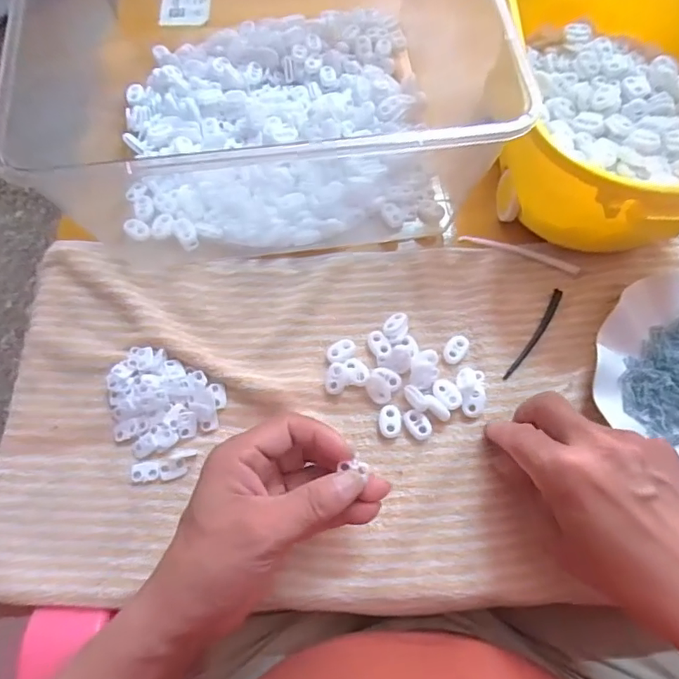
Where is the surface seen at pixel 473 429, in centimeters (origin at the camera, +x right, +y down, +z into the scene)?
(9.3, 6.2, 35.8)

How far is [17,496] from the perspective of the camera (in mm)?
339

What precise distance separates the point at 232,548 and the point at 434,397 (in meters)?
0.17

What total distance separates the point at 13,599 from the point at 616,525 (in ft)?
1.17

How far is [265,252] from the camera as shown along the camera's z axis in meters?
0.41

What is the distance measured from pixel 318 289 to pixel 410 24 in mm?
316

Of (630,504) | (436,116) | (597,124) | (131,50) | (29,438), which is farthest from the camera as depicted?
(436,116)

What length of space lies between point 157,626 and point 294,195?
0.30m

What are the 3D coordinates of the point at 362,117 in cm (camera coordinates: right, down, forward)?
(1.9, -18.4, 42.9)

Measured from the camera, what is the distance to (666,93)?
15.66 inches

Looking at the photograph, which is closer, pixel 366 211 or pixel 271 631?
pixel 271 631

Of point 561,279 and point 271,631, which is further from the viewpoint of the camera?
point 561,279

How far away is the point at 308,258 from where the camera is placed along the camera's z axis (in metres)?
0.41

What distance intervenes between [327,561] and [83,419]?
195 millimetres

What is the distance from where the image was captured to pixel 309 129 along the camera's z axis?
429 millimetres

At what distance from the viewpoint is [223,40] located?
0.47m

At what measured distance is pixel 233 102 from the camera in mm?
448

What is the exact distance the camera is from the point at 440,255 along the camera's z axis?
1.328ft

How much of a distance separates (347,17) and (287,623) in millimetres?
520

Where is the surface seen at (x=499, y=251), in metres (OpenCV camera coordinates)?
(0.128, -0.070, 0.412)

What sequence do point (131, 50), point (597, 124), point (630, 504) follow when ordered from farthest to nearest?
point (131, 50) > point (597, 124) > point (630, 504)

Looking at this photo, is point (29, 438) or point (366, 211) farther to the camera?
point (366, 211)

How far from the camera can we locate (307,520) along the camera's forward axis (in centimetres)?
26.8
